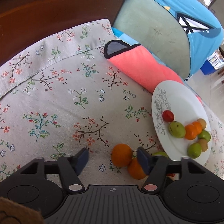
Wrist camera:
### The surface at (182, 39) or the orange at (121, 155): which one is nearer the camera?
orange at (121, 155)

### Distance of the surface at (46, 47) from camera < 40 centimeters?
Yes.

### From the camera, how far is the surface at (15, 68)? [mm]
157

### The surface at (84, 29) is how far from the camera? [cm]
24.7

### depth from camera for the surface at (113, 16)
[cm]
32.9

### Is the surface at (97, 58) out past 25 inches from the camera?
No.

